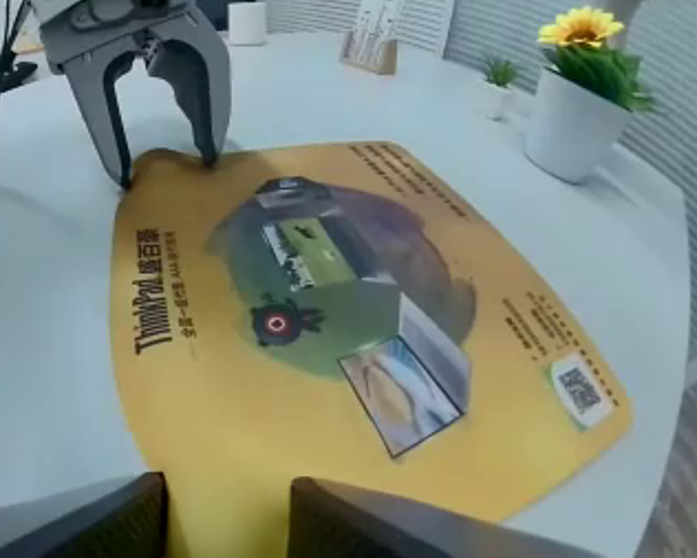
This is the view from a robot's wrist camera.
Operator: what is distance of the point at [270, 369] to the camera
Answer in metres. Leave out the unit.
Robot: 0.130
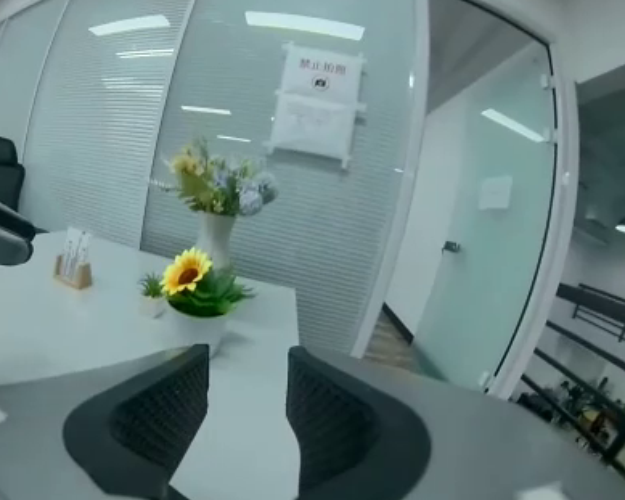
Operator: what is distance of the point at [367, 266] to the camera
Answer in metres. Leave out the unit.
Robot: 1.016
